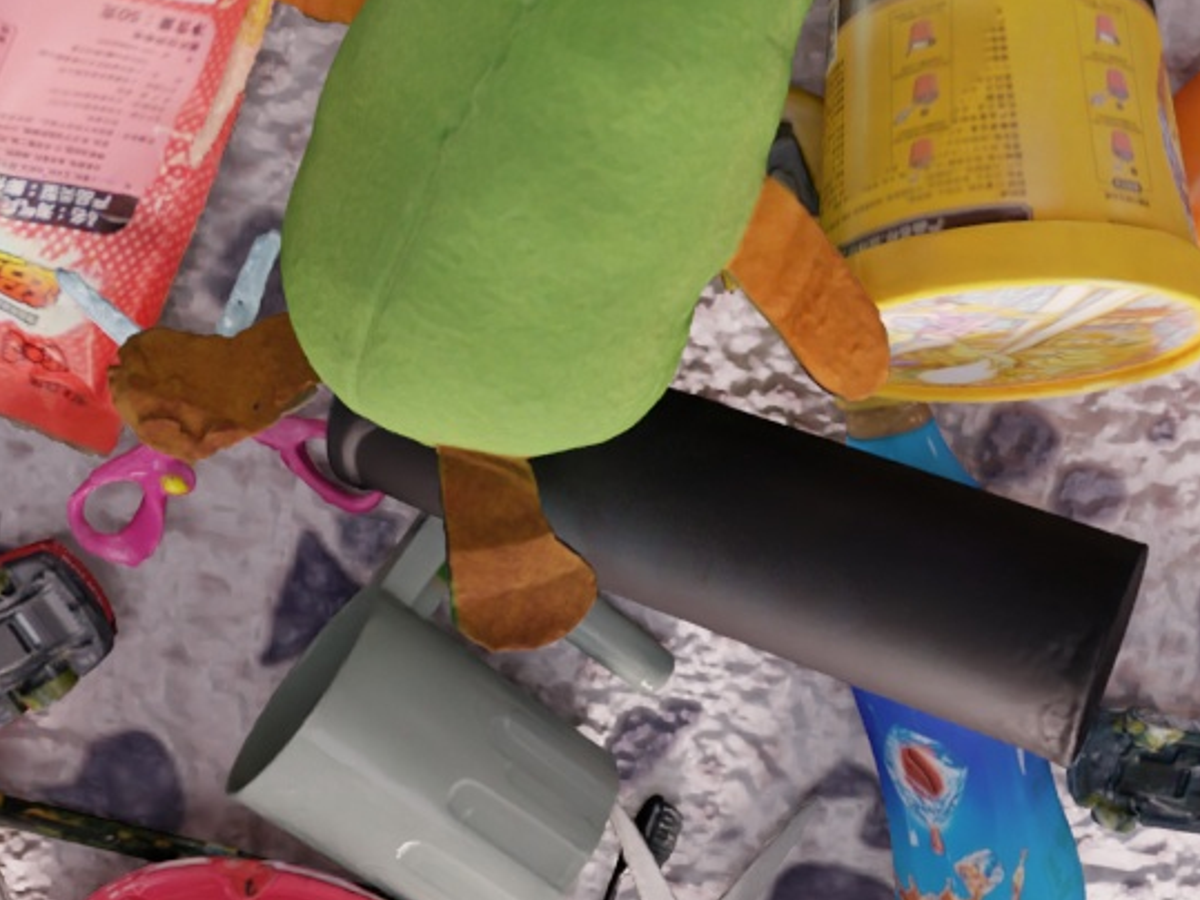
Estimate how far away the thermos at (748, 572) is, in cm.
60.6
